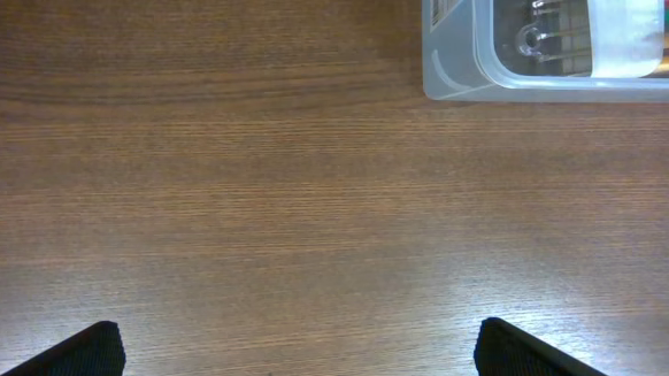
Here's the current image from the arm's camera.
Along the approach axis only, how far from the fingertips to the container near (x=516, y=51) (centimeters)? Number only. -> 22.2
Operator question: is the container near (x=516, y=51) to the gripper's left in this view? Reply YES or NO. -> NO
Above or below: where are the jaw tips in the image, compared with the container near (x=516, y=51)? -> below
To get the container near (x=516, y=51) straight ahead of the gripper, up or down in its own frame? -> up
